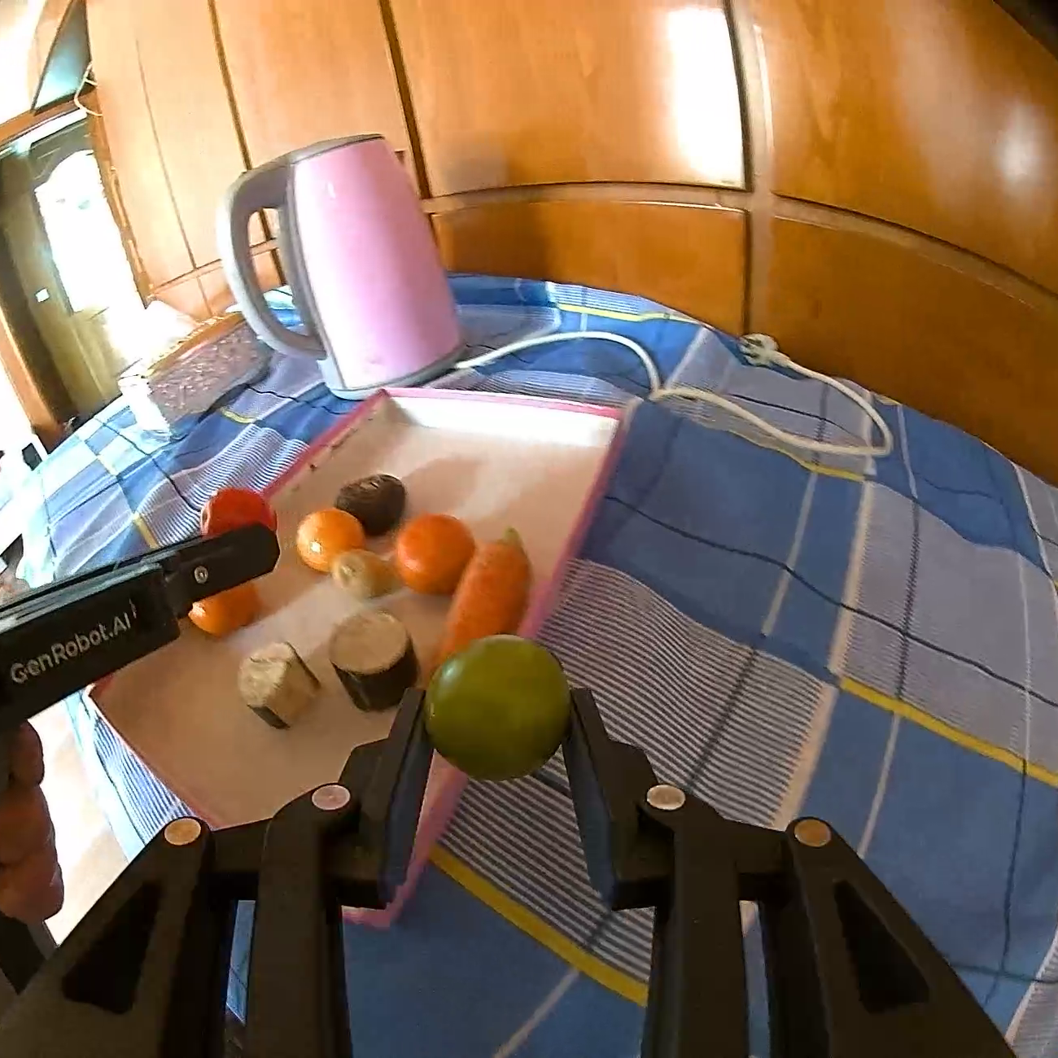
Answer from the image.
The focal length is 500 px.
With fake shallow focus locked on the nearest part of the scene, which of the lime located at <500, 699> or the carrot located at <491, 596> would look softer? the carrot
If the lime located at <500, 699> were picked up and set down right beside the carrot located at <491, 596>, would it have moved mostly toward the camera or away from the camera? away from the camera
